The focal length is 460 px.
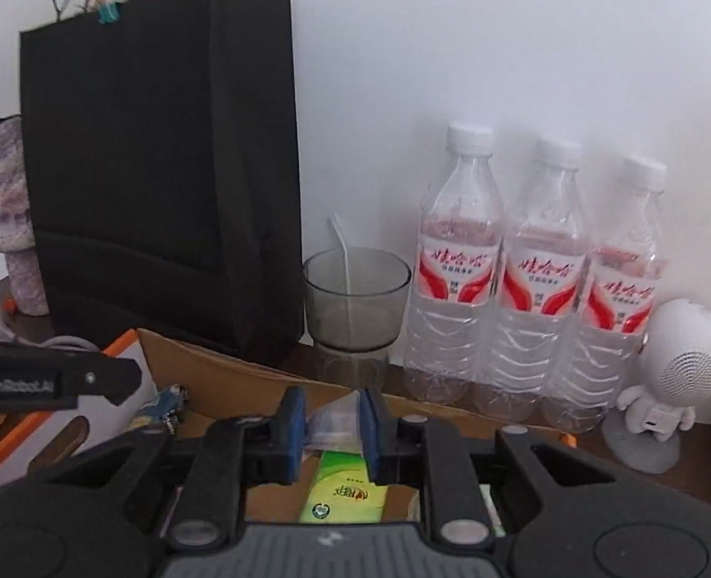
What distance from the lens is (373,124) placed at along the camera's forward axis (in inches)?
13.54

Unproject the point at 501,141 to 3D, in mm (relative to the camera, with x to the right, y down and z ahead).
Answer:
(109, -108, 315)

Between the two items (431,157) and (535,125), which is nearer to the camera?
(535,125)

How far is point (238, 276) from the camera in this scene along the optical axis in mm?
318

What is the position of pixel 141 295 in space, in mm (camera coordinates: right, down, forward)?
(-178, 5, 354)

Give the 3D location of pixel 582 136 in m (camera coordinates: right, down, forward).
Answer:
(0.167, -0.111, 0.293)

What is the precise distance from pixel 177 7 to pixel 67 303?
0.314 metres

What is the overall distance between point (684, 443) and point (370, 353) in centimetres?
31.0

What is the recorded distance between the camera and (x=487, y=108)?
0.310 m

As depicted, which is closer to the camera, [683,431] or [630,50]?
[630,50]

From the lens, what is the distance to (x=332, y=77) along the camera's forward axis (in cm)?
33.5

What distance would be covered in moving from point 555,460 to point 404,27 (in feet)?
1.039

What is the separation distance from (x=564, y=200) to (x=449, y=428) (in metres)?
0.247

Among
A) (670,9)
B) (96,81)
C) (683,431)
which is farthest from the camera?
(683,431)

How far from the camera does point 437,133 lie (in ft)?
1.087

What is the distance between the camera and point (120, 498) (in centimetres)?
5.9

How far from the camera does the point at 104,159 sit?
0.309 meters

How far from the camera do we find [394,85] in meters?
0.324

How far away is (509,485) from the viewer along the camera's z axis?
8.0 cm

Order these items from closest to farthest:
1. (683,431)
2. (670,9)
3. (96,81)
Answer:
(670,9)
(96,81)
(683,431)

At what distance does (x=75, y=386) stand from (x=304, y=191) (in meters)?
0.286

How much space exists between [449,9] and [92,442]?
16.33 inches
